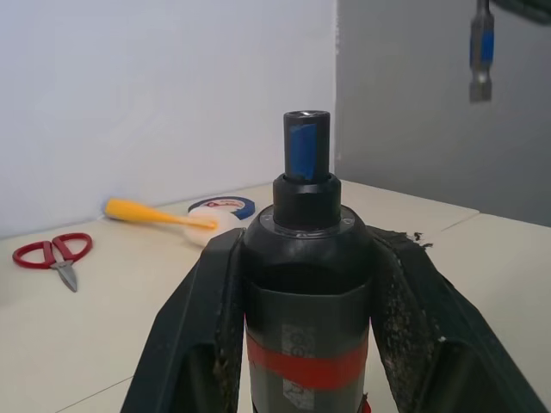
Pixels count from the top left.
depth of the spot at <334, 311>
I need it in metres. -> 0.077 m
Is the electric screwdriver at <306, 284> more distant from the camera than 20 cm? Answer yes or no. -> no
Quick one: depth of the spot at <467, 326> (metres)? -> 0.062 m
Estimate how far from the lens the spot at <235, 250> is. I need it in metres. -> 0.082 m
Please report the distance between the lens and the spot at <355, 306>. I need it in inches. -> 3.1 in
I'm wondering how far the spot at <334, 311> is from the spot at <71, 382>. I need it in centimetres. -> 24.3 cm
